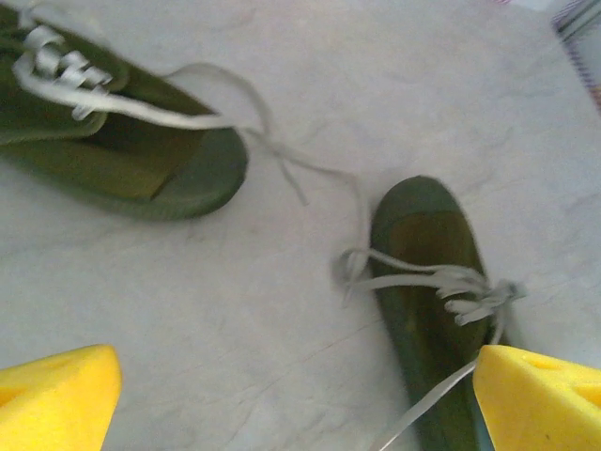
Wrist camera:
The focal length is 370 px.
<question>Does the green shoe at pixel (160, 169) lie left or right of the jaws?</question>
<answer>Left</answer>
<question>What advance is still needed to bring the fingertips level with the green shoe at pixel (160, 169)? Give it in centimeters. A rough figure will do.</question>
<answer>16 cm</answer>
